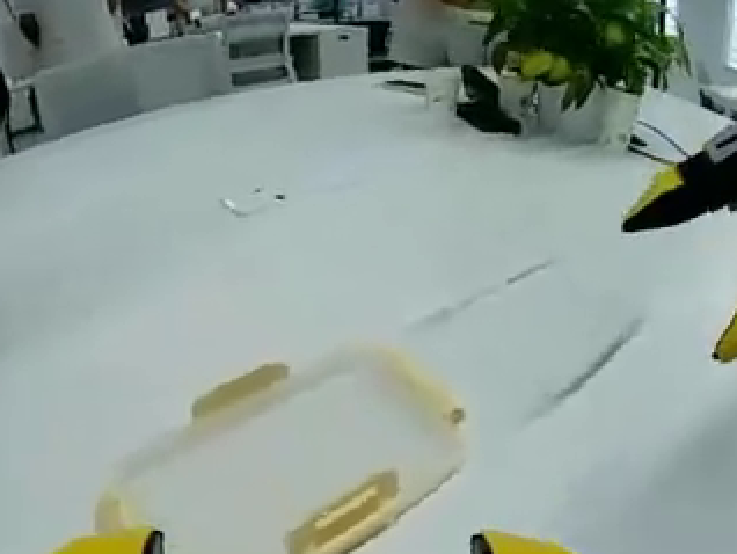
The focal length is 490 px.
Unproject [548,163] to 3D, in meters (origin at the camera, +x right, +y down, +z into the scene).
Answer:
(0.262, -0.166, 0.668)

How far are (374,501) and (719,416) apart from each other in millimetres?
261

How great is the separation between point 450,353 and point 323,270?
5.39 inches

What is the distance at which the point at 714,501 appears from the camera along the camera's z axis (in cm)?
21.7

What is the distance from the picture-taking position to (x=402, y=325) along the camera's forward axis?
348 millimetres

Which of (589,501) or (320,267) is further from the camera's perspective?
(320,267)

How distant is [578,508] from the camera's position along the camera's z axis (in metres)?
0.22

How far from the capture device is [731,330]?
6.53 inches

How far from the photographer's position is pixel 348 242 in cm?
44.7

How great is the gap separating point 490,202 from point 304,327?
290 mm

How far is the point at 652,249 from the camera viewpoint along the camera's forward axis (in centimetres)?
47.1

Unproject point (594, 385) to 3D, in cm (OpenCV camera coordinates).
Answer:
(15.4, 7.0, 30.1)

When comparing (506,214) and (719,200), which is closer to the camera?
(719,200)

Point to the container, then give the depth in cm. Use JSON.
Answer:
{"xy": [286, 478], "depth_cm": 23.7}

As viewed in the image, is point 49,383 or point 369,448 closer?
point 369,448

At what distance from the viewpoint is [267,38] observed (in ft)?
9.31

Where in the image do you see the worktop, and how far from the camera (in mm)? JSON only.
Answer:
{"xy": [49, 293], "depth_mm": 371}

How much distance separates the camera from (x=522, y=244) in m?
0.46

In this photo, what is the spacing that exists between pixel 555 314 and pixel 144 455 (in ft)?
1.01
